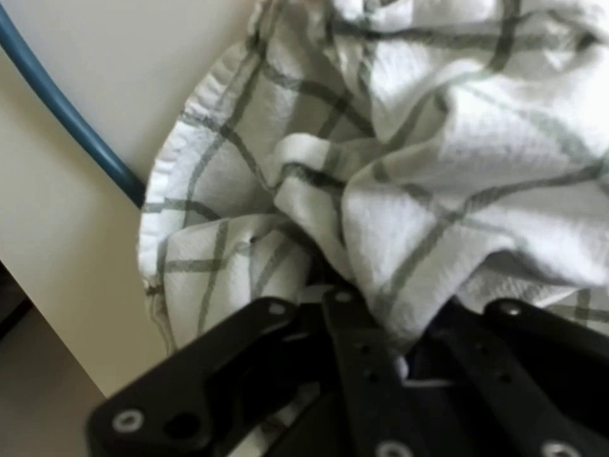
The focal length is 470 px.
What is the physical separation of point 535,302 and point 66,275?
0.247 m

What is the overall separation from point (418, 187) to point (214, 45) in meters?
0.092

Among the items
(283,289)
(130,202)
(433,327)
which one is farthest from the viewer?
(130,202)

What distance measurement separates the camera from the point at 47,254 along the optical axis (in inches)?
10.36

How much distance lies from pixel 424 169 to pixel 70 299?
25.0 centimetres

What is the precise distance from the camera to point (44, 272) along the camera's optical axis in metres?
0.274

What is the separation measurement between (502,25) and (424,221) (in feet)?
0.178

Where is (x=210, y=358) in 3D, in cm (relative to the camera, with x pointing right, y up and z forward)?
(-2.0, -2.8, 9.9)

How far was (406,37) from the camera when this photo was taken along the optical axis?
0.129 m

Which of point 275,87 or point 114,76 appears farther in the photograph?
point 114,76

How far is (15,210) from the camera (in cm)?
24.8

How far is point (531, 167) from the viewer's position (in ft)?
0.386

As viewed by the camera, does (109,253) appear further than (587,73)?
Yes

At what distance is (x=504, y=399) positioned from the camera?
84 mm

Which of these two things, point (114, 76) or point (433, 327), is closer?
point (433, 327)

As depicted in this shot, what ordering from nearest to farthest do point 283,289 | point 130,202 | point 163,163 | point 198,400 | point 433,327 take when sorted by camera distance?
point 198,400
point 433,327
point 283,289
point 163,163
point 130,202

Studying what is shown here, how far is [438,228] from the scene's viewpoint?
0.122 metres

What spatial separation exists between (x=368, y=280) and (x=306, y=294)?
0.026 meters

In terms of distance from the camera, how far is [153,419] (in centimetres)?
8.3

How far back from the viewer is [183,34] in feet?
0.542

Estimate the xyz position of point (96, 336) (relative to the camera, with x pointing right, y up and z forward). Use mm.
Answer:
(-138, -71, 300)

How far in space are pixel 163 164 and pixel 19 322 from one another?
3.395 ft

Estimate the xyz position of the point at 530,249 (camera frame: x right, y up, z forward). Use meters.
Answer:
(0.057, -0.005, 0.122)
